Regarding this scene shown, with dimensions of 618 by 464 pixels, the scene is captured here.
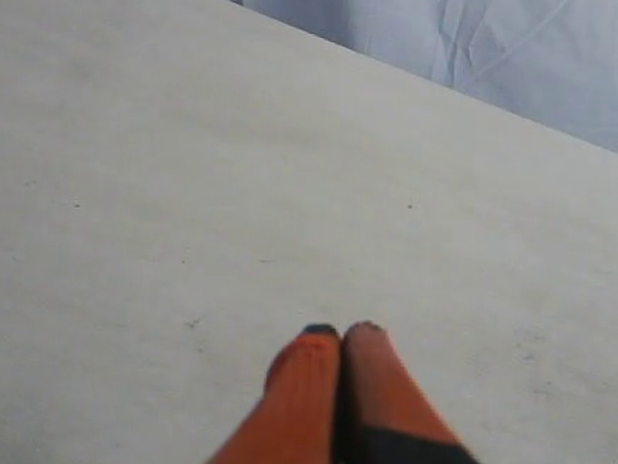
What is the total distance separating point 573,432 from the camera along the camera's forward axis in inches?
12.99

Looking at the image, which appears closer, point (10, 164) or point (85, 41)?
point (10, 164)

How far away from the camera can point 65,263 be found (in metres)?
0.305

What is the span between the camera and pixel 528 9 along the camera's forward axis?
2.216 ft

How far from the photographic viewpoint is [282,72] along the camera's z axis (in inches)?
20.61

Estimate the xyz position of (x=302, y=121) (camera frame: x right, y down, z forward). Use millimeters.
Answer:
(-4, -76, 473)

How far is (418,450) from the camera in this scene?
0.079 m

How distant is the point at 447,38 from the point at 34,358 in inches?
22.09

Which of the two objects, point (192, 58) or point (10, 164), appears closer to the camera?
point (10, 164)

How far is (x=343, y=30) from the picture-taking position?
0.718m

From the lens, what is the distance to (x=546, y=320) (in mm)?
391

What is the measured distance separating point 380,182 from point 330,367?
1.159 feet

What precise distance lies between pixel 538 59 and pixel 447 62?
0.303ft

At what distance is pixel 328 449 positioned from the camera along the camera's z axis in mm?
81

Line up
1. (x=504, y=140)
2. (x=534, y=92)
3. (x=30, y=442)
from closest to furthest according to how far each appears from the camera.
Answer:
1. (x=30, y=442)
2. (x=504, y=140)
3. (x=534, y=92)

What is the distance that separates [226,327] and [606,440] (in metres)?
0.188

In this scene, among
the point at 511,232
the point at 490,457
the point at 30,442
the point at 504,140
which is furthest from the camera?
the point at 504,140

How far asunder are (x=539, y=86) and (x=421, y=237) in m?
0.389

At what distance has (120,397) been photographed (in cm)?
26.4

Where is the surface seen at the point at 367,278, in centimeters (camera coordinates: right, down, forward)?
(3.1, 2.4, 36.6)

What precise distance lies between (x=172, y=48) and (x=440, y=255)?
0.791 ft

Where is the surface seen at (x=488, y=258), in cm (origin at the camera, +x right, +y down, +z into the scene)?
(10.9, 1.6, 41.9)

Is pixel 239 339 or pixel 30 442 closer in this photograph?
pixel 30 442
